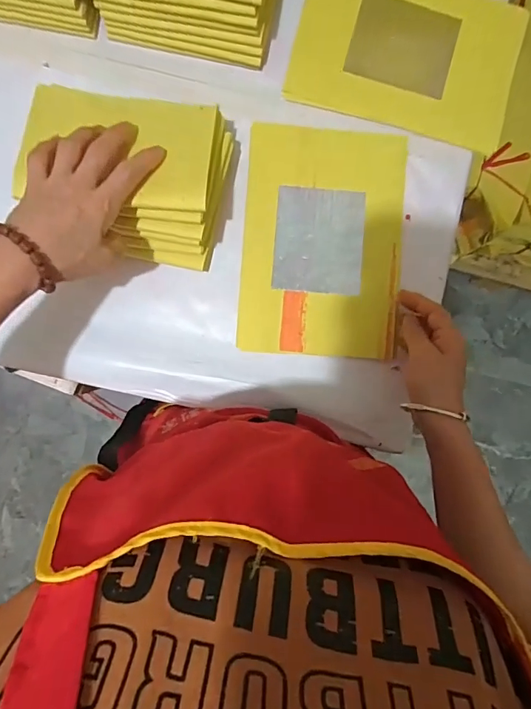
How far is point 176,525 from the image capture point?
7.45 inches

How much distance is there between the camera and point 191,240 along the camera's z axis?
398 millimetres

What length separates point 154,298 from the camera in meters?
0.454

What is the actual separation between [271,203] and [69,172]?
7.52 inches

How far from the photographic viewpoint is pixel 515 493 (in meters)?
1.398

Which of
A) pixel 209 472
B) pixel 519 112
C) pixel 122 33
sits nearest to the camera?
pixel 209 472

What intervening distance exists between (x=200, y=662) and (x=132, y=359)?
33.2cm

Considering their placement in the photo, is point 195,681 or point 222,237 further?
point 222,237

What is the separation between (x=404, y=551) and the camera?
7.73 inches

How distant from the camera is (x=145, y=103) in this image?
404mm

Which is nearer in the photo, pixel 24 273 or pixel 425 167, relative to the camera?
pixel 24 273

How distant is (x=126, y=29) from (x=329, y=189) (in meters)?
0.255

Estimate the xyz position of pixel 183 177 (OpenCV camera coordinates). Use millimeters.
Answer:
(-68, -148, 373)

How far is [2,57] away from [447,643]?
609 millimetres

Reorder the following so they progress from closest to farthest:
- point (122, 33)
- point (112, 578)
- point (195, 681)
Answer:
point (195, 681)
point (112, 578)
point (122, 33)

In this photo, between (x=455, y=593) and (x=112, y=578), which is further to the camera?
(x=455, y=593)

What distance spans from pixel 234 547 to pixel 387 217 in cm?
37.4

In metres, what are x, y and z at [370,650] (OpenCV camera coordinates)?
(0.040, 0.113, 0.170)

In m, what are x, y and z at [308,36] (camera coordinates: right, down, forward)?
(0.044, -0.322, 0.454)

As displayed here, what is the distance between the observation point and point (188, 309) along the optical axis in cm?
45.6

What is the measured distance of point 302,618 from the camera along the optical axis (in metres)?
0.175

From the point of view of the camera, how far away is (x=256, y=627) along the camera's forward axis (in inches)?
6.66

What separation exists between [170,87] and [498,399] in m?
1.291
